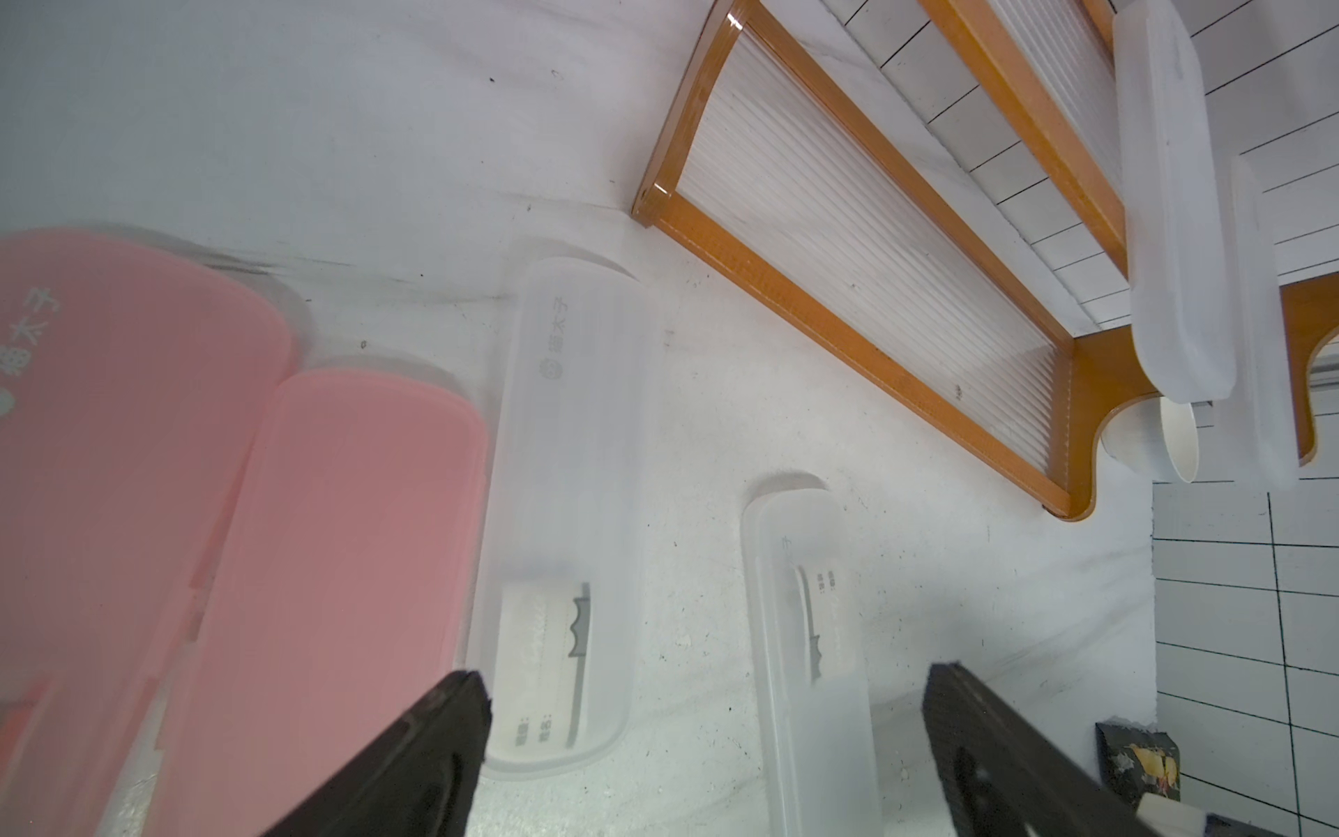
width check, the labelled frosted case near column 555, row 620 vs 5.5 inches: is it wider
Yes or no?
no
